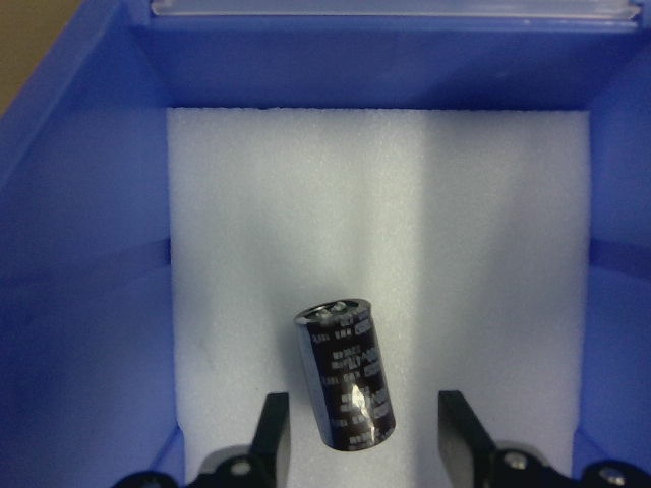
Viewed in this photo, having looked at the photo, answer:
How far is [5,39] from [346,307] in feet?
0.66

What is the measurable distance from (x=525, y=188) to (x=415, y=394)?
0.344 ft

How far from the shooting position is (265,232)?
0.21m

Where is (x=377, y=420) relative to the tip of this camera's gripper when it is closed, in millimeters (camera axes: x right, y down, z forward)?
(7, 8, 17)

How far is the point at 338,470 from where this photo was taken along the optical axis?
0.22m

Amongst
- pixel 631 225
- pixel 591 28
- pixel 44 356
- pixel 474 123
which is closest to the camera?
pixel 44 356

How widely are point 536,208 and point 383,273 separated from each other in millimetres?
73

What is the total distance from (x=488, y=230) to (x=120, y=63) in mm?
159

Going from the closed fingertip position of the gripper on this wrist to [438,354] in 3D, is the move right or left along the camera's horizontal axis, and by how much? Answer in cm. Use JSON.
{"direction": "right", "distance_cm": 3.8}

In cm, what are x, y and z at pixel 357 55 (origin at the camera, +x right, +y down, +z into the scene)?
(0.9, -6.6, 16.8)

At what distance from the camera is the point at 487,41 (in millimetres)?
161

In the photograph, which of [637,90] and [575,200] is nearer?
[637,90]

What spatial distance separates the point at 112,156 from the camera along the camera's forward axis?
0.15 m

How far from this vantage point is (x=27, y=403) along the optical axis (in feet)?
0.39

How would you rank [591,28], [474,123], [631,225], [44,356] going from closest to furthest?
[44,356] < [591,28] < [631,225] < [474,123]

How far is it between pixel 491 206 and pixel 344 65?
0.09m

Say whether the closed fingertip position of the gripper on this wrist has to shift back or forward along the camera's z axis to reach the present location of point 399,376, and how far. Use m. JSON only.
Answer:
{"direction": "forward", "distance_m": 0.054}

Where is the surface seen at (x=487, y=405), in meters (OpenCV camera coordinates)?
(0.071, 0.075, 0.214)

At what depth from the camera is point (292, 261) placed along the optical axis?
0.683 feet

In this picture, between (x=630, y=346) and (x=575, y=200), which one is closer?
(x=630, y=346)

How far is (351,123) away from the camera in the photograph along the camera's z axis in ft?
0.67

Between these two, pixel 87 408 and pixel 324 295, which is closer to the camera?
pixel 87 408

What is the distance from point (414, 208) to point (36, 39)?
19.1 cm

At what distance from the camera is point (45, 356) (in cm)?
12.5

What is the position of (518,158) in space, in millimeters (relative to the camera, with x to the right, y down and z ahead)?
(82, -36, 206)

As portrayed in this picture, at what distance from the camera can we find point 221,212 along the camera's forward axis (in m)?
0.20

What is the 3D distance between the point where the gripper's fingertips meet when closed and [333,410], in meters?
0.02
